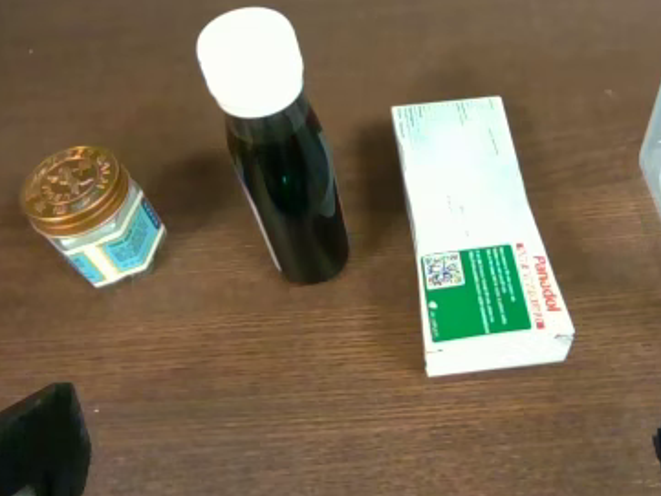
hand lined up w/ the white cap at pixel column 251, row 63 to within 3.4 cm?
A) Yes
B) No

B)

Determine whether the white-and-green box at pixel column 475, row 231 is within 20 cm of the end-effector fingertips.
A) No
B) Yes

B)

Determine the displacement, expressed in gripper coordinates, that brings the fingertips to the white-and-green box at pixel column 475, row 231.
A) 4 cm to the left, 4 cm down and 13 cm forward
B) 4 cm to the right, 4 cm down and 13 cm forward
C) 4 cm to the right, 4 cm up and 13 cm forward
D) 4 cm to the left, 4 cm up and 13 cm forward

B)

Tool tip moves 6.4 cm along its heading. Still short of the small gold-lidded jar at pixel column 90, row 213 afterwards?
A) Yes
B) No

A)

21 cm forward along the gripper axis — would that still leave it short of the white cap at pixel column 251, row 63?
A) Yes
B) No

B)

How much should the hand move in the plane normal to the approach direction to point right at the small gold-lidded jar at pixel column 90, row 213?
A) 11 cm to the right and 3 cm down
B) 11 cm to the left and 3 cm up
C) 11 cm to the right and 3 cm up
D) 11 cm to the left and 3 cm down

D)

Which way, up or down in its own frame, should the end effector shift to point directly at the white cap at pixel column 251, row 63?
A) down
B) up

B)

